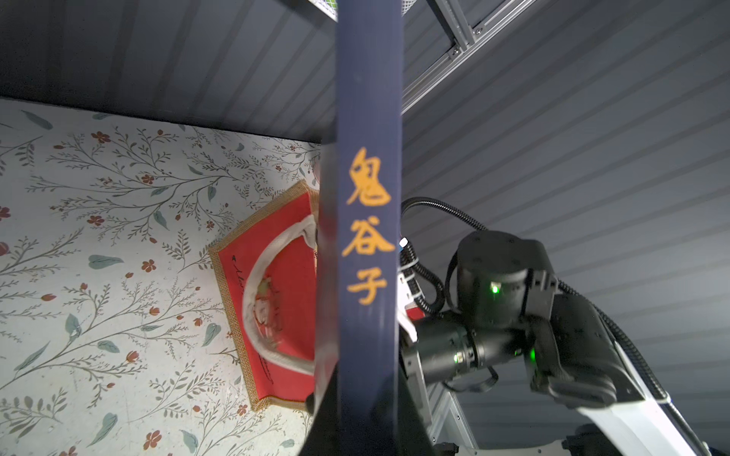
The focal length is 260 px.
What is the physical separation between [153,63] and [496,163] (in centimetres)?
70.5

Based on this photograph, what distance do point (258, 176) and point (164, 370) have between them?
1.190 feet

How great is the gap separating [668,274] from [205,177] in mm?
911

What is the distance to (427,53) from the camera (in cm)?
62.9

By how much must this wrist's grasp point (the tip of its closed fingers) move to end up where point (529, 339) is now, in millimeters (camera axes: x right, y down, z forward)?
(137, 37, 118)

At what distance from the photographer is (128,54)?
1.153 feet

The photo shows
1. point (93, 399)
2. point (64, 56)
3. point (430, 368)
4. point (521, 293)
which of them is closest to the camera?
point (521, 293)

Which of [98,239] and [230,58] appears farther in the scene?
[230,58]

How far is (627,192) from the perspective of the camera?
521 millimetres

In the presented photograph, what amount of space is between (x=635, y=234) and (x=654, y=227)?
3.0cm

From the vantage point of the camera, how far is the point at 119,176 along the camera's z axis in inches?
14.72

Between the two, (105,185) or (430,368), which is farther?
(105,185)

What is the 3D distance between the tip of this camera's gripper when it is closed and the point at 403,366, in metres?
0.132

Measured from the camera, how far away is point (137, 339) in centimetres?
32.3

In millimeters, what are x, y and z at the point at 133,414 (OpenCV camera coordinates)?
(-270, 203, 297)

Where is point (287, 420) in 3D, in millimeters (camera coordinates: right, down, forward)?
(-126, 294, 417)

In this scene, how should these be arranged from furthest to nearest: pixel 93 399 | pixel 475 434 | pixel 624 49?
pixel 475 434 → pixel 624 49 → pixel 93 399

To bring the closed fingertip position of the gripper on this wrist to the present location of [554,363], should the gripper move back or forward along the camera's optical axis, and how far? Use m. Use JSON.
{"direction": "forward", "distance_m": 0.098}

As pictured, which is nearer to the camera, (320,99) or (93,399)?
(93,399)

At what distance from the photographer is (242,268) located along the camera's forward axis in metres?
0.384

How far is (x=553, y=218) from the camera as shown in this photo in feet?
1.957

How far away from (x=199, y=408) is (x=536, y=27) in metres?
0.912

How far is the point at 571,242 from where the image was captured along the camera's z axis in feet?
1.912

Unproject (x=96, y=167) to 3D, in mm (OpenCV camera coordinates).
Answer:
(-377, -80, 358)

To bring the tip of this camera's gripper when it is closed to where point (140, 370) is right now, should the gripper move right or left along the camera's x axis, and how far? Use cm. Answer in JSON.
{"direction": "left", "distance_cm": 27.7}

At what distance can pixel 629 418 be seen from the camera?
19.7cm

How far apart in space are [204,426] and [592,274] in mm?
771
